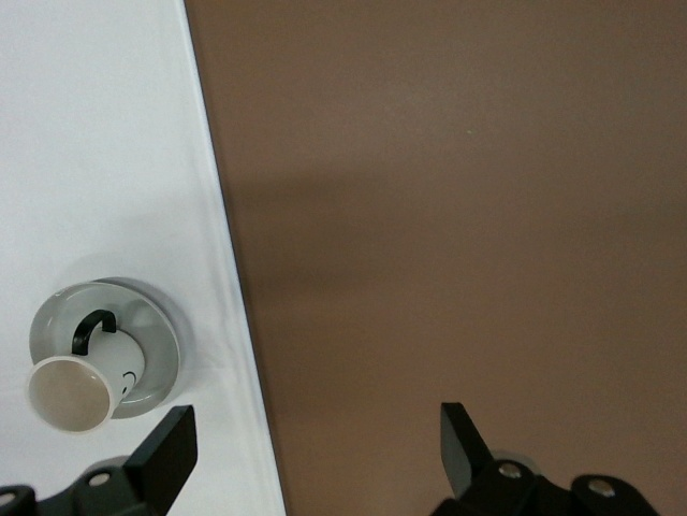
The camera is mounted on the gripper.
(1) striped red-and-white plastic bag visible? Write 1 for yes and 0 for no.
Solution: 0
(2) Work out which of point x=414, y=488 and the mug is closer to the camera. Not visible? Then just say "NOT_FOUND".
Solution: Of the two, point x=414, y=488 and the mug, the one nearest the camera is the mug.
